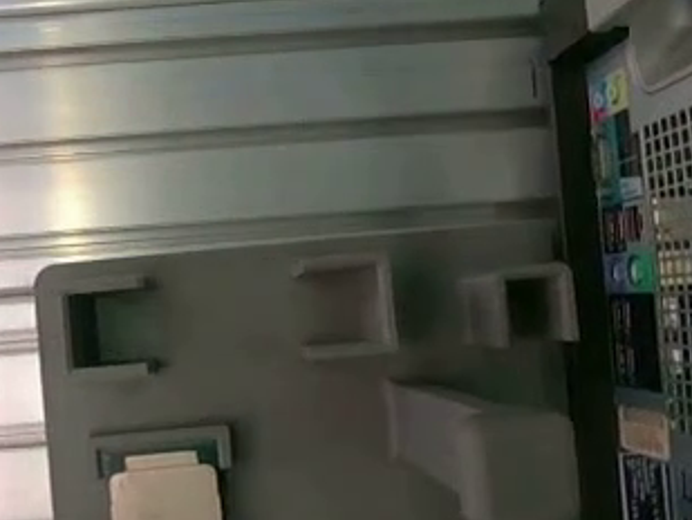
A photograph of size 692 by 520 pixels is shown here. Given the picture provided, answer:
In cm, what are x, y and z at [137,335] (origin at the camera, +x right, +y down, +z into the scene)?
(-8.6, 3.1, 35.8)

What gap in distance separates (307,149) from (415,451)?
133mm

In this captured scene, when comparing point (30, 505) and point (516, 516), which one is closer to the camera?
point (516, 516)

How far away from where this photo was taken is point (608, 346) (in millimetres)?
376

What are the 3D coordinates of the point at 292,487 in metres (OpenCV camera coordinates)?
(-0.023, 0.094, 0.364)

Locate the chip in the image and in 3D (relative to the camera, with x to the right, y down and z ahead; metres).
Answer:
[162, 518], at (-0.072, 0.102, 0.341)

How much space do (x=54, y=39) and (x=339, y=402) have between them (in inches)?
7.66

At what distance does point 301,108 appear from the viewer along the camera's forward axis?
38.0cm

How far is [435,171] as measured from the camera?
38.7 centimetres

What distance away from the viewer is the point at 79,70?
366 mm

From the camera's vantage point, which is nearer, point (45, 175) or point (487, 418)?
point (487, 418)

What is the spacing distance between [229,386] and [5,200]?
4.81 inches

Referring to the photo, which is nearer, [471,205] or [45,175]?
[45,175]

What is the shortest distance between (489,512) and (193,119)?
0.212 m

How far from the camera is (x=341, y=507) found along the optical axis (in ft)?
1.205

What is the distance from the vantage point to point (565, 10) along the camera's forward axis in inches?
14.13

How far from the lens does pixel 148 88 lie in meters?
0.371

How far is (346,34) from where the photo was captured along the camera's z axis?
38.5cm
